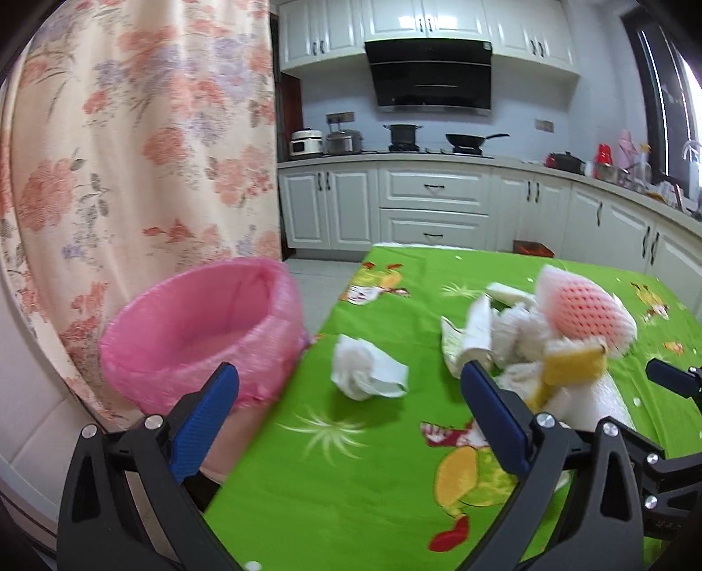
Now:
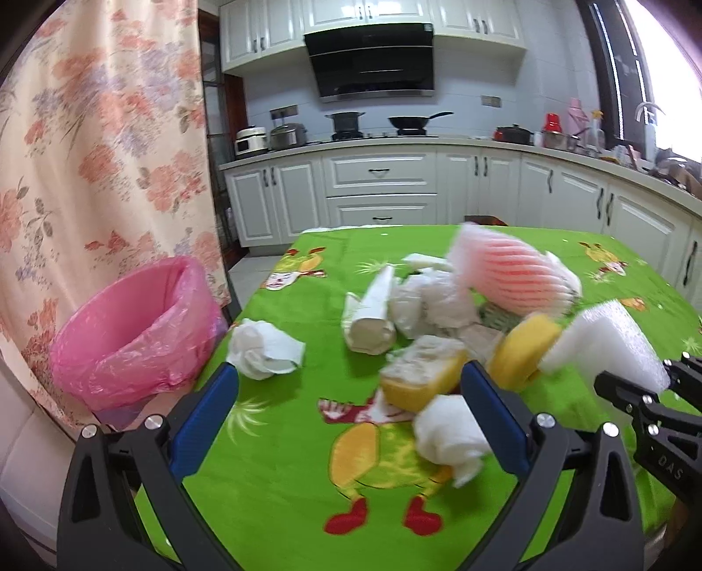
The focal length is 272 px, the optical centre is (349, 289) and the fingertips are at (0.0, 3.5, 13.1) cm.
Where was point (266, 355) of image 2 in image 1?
[372, 376]
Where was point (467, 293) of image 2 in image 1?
[556, 331]
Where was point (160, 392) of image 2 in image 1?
[246, 406]
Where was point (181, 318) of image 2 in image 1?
[281, 331]
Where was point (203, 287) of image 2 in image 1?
[296, 297]
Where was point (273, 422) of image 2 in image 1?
[375, 444]
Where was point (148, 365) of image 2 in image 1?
[242, 380]
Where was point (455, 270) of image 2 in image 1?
[537, 304]
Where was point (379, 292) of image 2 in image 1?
[481, 322]
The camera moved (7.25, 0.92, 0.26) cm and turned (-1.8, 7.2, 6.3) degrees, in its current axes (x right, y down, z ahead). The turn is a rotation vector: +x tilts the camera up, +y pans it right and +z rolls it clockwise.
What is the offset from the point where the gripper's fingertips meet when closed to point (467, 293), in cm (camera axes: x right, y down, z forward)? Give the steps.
Same point in image 1: (556, 331)
Lens distortion: too large to triangulate
Depth by eye ≈ 23.0 cm
Right of the camera ≈ 10.7 cm
Down from the camera ≈ 0.3 cm
Offset = (right, down, depth) - fingertips = (10.7, 0.3, 23.0) - (0.0, 3.5, 13.1) = (10.7, -3.2, 9.9) cm
Between the fingers? no
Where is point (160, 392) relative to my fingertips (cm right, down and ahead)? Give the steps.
Same point in image 1: (246, 406)
Lens distortion: too large to triangulate
Depth by eye ≈ 19.1 cm
Right of the camera ≈ -17.3 cm
Down from the camera ≈ 9.4 cm
Offset = (right, down, depth) - fingertips = (-17.3, 9.4, 19.1) - (0.0, 3.5, 13.1) = (-17.3, 5.9, 6.0) cm
Between the fingers? no
